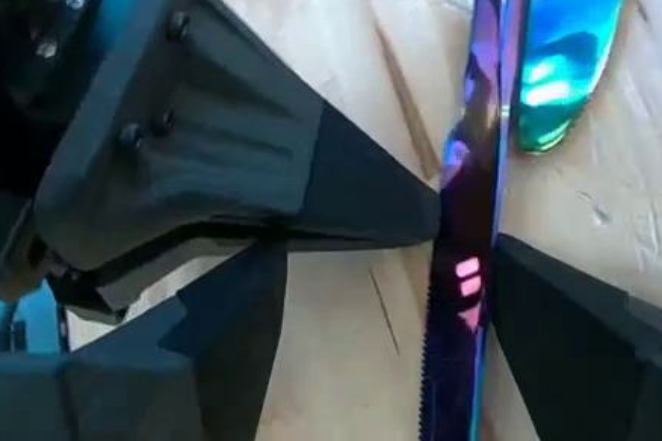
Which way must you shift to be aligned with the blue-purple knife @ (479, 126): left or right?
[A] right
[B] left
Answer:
A
